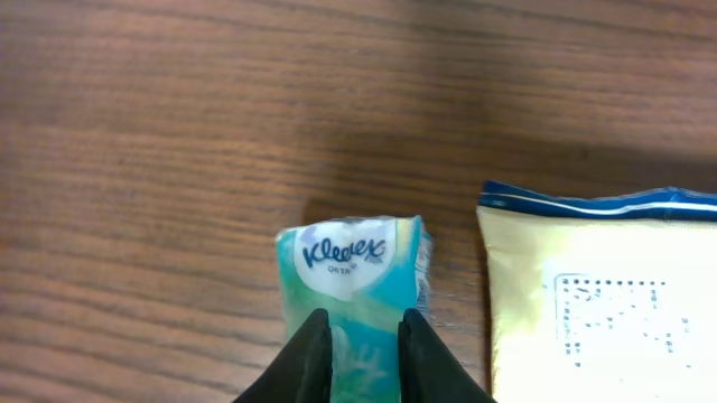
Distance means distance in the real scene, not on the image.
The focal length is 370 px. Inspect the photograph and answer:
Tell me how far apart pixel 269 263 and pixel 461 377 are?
0.329 ft

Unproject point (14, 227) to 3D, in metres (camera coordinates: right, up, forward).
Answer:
(-0.153, -0.011, 0.159)

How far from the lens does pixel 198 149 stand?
154mm

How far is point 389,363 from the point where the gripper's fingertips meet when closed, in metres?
0.017

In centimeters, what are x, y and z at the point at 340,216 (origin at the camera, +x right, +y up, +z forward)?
(-0.8, -0.6, 14.5)

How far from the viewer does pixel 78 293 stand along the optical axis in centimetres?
15.3

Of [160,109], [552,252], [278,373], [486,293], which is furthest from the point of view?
[160,109]

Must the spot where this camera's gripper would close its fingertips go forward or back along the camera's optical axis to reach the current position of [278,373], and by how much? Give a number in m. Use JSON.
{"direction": "back", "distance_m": 0.031}

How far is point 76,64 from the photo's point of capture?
0.164 metres

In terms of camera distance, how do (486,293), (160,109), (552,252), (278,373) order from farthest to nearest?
(160,109)
(486,293)
(552,252)
(278,373)

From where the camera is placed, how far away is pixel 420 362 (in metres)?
0.067

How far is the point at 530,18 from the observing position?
0.145 m

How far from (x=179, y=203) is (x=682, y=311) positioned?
0.176 m

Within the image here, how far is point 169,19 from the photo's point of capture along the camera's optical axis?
16.1cm

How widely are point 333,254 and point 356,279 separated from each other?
0.034 ft

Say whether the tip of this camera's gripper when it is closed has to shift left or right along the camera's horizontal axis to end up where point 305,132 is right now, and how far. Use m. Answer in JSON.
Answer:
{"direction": "left", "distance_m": 0.022}

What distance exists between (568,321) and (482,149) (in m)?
0.068

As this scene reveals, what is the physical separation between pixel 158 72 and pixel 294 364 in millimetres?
148

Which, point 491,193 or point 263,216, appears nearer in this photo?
point 491,193

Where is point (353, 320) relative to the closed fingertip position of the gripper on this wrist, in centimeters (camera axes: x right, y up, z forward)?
(-0.1, -0.1, 1.1)

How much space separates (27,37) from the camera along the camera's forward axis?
167mm

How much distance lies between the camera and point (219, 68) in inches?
6.17

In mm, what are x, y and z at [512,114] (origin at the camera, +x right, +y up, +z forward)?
(60, 34, 143)

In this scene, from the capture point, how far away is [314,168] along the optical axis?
148 millimetres

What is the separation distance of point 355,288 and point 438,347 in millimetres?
40

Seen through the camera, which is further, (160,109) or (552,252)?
(160,109)

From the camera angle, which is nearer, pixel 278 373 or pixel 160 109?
pixel 278 373
